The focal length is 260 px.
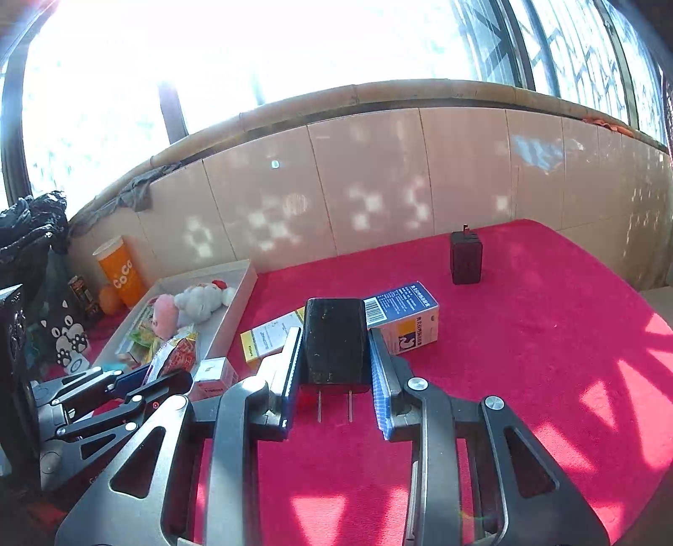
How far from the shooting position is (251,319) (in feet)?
1.249

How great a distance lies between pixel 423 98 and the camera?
1.291 feet

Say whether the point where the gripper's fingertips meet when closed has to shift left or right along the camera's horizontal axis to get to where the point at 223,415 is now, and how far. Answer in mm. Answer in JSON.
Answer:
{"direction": "left", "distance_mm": 32}

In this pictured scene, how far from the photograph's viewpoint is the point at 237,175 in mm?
416

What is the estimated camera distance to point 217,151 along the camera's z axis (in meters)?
0.422

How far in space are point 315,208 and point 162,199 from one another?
314 mm

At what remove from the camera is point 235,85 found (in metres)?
0.464

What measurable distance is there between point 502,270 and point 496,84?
0.420 m

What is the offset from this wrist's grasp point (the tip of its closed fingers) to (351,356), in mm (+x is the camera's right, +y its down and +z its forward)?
(7, -3, -26)

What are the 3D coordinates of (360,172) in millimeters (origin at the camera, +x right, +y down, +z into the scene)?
(47, -177, 424)

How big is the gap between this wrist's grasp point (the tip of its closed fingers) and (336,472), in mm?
132

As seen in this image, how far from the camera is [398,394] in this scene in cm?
7.3

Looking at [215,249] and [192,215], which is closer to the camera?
[192,215]

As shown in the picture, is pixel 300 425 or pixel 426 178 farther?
pixel 426 178

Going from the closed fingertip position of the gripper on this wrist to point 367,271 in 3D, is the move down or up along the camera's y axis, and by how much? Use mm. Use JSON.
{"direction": "up", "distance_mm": 42}

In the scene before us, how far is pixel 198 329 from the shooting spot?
37.5 centimetres

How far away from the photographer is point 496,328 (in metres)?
0.252

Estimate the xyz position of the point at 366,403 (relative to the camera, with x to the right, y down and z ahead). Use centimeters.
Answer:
(3.1, 12.2, 22.2)

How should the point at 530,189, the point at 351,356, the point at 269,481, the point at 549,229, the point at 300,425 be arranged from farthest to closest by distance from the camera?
the point at 530,189 > the point at 549,229 > the point at 300,425 > the point at 269,481 > the point at 351,356

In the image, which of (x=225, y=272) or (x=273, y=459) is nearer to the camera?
(x=273, y=459)

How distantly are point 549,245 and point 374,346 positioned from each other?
45.6cm

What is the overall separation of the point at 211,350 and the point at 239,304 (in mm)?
115

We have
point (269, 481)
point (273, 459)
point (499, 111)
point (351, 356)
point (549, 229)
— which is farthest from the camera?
point (549, 229)

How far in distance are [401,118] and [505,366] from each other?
0.405 meters

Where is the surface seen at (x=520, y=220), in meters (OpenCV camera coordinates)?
(0.406, -0.118, 0.448)

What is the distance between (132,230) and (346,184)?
18.80 inches

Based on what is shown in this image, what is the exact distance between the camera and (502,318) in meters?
0.260
